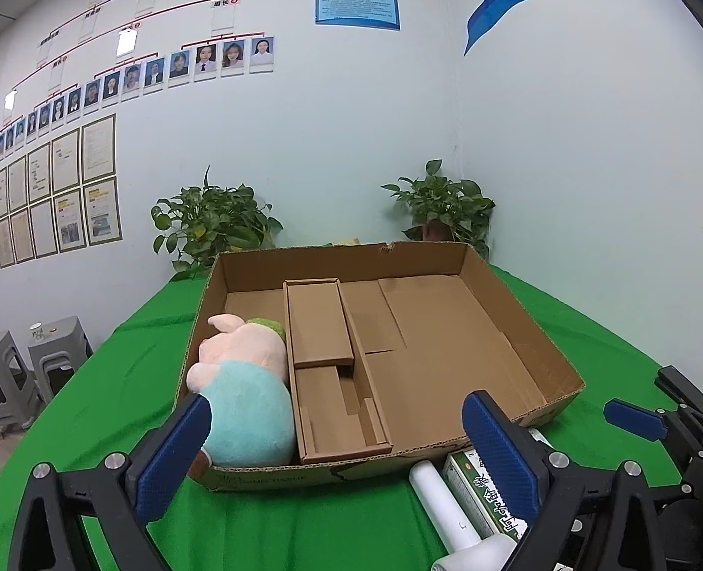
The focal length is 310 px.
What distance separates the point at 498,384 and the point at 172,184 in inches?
55.26

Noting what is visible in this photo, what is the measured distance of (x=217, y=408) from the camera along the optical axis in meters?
0.22

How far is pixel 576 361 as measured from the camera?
0.45 metres

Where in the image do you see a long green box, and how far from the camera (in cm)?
(484, 492), 20.9 cm

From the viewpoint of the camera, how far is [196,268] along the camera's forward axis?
3.248 feet

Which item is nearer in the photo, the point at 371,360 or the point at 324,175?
the point at 371,360

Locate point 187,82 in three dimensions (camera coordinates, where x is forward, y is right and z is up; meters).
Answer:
(1.015, -0.717, 0.934)

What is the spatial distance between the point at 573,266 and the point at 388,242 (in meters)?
0.85

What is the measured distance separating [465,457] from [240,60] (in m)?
1.53

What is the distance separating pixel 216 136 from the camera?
1.13m

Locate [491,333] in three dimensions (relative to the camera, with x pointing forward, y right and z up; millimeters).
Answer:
(458, 228, -75)

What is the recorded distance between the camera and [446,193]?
3.799ft

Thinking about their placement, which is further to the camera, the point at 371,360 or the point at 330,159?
the point at 330,159

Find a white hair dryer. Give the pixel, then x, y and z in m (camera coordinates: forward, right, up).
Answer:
(455,532), at (0.175, 0.086, -0.193)

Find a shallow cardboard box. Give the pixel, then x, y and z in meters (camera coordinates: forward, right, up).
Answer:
(519, 317), at (0.415, 0.256, -0.044)

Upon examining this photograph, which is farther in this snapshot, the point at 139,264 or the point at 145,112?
the point at 139,264

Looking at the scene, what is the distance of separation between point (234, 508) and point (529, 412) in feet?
1.02

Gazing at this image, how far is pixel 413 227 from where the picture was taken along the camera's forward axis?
138.1 cm

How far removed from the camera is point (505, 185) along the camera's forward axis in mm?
996

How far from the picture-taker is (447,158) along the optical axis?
4.308 ft
